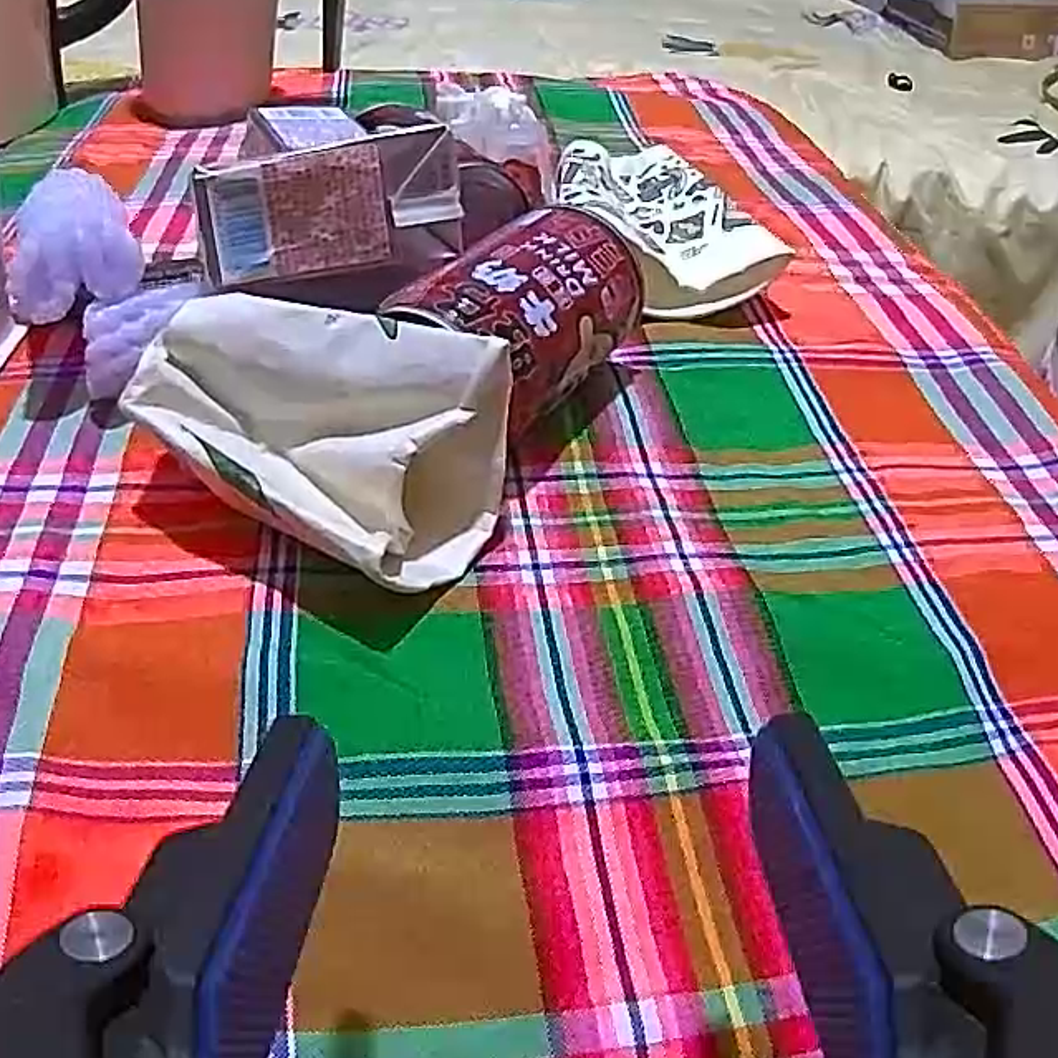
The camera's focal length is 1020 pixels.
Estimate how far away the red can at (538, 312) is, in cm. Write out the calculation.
Real size ≈ 4.7 cm
Opposite edges: (473, 247), (595, 369)
Size in pixels = √((595 − 473)² + (369 − 247)²) = 173 px
Distance = focal length × real size / size in pixels = 1020 × 4.7 / 173 = 27.7 cm
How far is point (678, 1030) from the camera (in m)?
0.152
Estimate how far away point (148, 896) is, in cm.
8.1
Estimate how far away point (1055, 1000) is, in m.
0.066
